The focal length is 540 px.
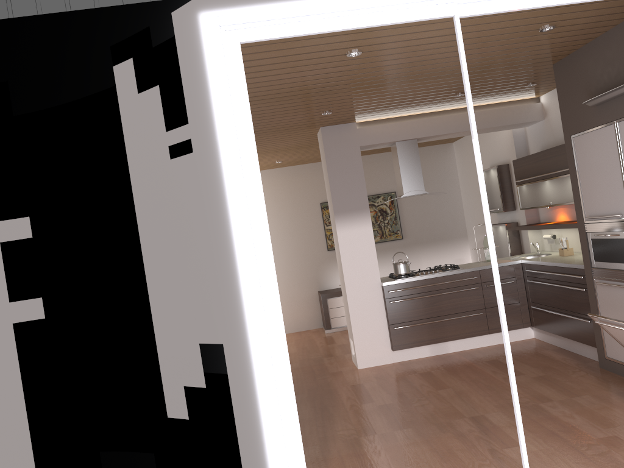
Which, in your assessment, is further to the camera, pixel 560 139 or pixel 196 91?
pixel 560 139

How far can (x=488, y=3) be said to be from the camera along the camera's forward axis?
260 cm

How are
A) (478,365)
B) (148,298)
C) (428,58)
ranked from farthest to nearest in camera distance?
(478,365), (428,58), (148,298)

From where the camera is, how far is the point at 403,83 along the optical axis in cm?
461

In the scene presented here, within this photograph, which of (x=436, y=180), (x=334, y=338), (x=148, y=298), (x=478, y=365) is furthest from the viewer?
(x=436, y=180)

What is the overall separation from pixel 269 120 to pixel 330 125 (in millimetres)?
971

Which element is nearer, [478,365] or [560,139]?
[478,365]

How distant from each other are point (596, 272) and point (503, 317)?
8.31ft

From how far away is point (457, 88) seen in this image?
16.8ft

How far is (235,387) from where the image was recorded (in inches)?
95.9

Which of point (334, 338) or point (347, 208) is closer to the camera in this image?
point (347, 208)

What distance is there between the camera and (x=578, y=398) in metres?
4.12

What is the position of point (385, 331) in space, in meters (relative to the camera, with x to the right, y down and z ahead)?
(0.81, 1.08, 5.98)

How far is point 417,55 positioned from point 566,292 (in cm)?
283

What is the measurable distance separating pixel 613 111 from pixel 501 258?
9.02ft

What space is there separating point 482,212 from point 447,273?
2.72 m

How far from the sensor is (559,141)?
233 inches

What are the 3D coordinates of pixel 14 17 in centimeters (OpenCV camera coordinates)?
(-131, -95, 238)

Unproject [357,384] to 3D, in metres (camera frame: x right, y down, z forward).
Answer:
(0.45, 1.50, 5.40)

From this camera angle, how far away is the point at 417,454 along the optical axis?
3.60m

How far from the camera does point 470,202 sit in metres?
8.75

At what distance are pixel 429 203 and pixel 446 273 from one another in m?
3.25

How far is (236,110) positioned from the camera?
247 cm
